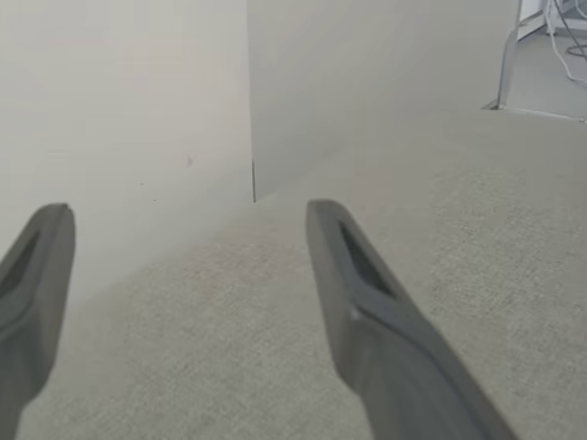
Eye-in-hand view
<question>Camera distance of pixel (564, 401)? Reply in plain English.</question>
<answer>The camera sees pixel (564, 401) at a depth of 262 mm.</answer>
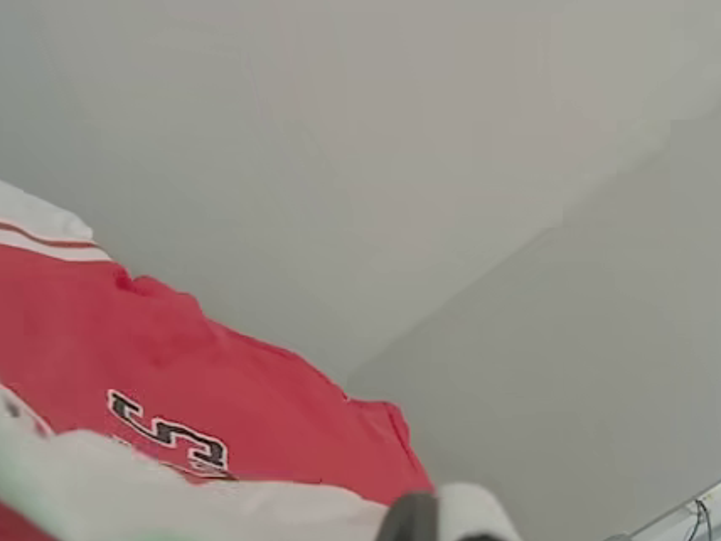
<question>Camera distance of pixel (368, 176)? Reply in plain English.</question>
<answer>The camera sees pixel (368, 176) at a depth of 716 mm.</answer>
